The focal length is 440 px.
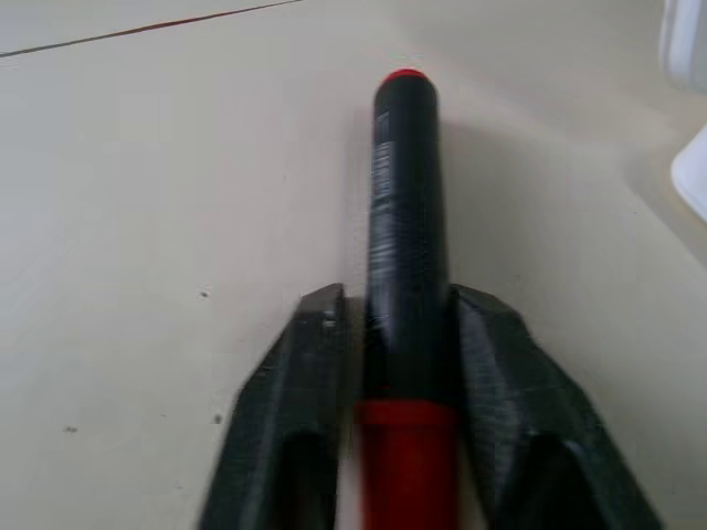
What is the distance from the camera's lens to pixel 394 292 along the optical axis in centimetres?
8.5

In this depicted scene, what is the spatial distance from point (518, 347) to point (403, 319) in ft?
0.073

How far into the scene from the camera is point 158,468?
8.2cm

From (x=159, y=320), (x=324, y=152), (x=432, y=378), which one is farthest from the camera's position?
(x=324, y=152)

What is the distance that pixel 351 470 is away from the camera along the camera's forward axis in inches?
3.18

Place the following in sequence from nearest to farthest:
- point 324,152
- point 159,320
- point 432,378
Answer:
point 432,378, point 159,320, point 324,152

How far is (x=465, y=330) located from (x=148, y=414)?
6.5 cm

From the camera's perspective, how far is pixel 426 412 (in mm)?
75

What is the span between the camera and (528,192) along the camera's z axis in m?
0.117

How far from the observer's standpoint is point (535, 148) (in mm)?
125

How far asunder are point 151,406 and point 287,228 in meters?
0.051

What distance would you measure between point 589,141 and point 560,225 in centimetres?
3.4

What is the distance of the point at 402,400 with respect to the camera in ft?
0.248

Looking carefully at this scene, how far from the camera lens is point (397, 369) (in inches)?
3.09

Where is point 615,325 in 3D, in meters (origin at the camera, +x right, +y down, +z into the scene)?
(0.060, 0.013, 0.098)

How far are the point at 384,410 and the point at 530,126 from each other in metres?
0.097

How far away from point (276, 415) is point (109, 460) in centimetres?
4.6

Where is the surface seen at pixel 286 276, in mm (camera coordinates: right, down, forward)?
(-16, 2, 104)

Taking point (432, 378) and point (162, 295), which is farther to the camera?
point (162, 295)

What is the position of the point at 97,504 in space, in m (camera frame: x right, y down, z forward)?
(-0.047, 0.044, 0.079)

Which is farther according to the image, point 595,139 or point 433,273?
point 595,139

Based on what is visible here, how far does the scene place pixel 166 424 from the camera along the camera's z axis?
87mm
